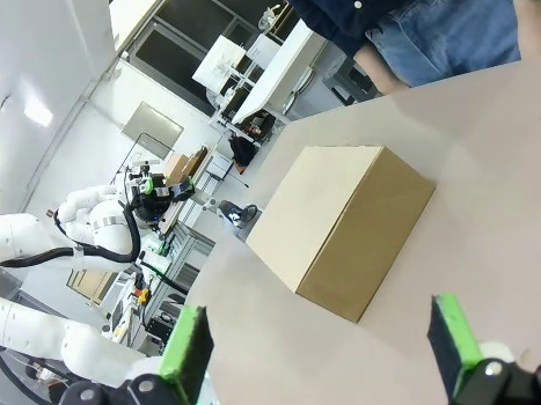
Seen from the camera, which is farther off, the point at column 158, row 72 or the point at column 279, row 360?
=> the point at column 158, row 72
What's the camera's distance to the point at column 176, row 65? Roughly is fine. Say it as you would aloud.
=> six hundred twenty-four centimetres
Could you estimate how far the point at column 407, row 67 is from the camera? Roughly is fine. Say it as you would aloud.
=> sixty-nine centimetres
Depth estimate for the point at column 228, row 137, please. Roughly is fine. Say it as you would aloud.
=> five hundred seventy-four centimetres
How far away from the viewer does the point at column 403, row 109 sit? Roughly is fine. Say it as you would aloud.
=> sixty-two centimetres
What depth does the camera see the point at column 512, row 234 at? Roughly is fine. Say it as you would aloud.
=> thirty-two centimetres
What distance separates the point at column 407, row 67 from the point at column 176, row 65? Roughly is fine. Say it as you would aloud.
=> six hundred twelve centimetres
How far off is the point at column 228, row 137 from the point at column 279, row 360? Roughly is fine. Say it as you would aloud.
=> five hundred thirty-five centimetres
